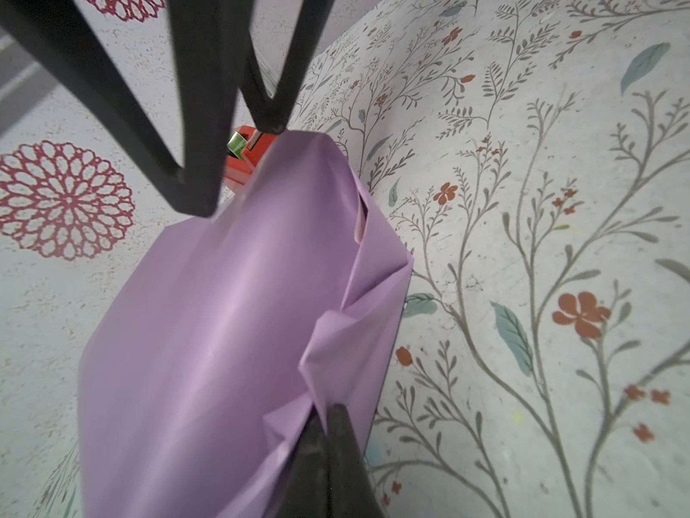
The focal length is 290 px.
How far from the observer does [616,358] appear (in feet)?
0.301

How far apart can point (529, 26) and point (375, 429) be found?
252 millimetres

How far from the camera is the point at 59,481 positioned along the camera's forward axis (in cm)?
32.3

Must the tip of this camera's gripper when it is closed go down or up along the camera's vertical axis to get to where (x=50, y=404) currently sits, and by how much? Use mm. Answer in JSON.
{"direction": "down", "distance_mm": 138}

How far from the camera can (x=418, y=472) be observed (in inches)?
4.27

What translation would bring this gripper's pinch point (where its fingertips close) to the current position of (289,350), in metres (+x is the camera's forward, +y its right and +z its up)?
(0.000, -0.016, 0.021)

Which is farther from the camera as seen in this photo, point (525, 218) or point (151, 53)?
point (151, 53)

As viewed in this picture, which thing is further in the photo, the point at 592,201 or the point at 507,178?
the point at 507,178

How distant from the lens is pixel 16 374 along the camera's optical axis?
36.5 cm

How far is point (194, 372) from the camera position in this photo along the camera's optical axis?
3.19 inches

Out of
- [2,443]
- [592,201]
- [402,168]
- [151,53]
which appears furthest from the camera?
[151,53]

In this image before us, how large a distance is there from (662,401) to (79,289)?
59.0 cm

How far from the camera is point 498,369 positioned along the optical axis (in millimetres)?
110

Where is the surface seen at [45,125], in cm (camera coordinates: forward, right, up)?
(41.6, -44.9, 18.8)

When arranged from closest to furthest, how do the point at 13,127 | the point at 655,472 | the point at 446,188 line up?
1. the point at 655,472
2. the point at 446,188
3. the point at 13,127

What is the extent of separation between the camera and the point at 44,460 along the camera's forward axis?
1.211 ft

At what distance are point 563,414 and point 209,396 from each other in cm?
10.7

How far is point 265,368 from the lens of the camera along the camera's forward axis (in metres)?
0.090

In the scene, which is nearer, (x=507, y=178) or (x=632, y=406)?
(x=632, y=406)

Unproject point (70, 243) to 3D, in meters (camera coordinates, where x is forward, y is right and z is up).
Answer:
(0.420, -0.412, 0.022)

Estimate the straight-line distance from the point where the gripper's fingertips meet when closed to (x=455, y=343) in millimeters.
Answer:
59

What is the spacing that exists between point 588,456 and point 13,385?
0.580 metres

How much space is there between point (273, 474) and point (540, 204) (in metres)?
0.140

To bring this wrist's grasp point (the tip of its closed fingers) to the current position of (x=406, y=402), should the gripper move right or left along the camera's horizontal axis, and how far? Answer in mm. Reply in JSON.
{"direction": "right", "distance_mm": 29}

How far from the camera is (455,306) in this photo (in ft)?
0.432

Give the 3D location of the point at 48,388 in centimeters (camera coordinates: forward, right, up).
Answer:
(38.4, -40.7, -16.7)

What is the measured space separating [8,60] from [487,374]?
68.1cm
